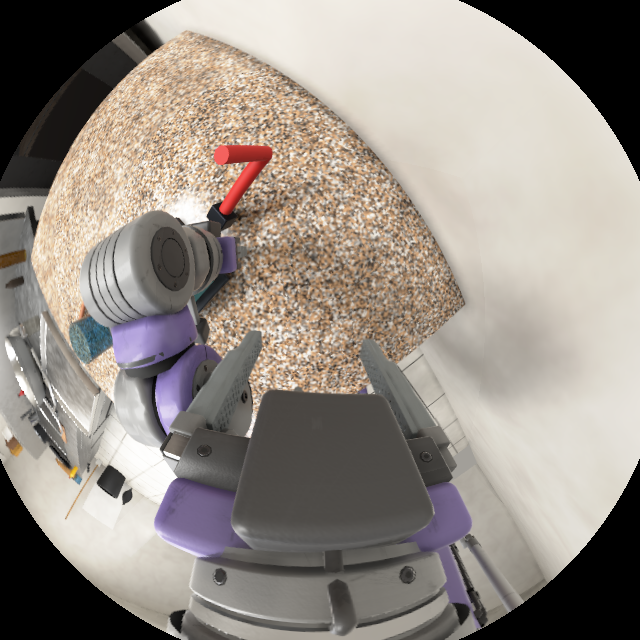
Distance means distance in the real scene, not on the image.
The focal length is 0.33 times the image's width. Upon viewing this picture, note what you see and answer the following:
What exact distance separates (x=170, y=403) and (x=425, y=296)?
44.7 centimetres

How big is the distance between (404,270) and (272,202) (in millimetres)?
277

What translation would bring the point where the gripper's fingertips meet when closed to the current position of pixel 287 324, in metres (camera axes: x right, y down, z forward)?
(-0.056, -0.011, 0.231)

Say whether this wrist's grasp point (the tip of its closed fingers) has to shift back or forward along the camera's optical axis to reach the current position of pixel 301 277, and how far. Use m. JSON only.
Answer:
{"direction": "forward", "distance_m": 0.203}

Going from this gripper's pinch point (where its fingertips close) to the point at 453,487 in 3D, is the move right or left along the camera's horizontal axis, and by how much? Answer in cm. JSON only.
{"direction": "right", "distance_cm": 4.5}

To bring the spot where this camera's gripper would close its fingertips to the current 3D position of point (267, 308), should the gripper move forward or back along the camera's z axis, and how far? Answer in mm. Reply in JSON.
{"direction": "forward", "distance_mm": 217}

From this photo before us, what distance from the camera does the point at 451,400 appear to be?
153.1cm

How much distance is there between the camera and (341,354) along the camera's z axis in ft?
1.41

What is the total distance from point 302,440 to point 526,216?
11.32 inches

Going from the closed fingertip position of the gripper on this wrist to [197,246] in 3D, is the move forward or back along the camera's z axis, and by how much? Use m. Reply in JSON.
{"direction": "back", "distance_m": 0.029}

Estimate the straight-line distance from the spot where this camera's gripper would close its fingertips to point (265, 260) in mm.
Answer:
243

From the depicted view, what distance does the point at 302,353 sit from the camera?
421 mm

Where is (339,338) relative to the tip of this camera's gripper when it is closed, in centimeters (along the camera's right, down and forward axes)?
(4.5, 1.7, 24.9)

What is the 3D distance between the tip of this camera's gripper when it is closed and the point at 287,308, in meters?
0.23

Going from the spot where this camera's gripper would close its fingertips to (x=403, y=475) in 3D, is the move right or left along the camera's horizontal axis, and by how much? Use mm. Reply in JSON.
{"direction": "right", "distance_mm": 21}

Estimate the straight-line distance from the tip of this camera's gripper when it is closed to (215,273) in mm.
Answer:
115

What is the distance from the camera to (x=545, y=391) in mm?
230

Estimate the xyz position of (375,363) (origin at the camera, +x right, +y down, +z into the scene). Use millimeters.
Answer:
(36, 28, 132)

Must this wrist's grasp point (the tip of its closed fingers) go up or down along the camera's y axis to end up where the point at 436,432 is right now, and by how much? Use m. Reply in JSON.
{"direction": "down", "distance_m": 0.028}

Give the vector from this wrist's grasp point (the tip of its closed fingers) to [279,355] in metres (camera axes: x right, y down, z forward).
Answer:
(-0.076, 0.053, 0.251)
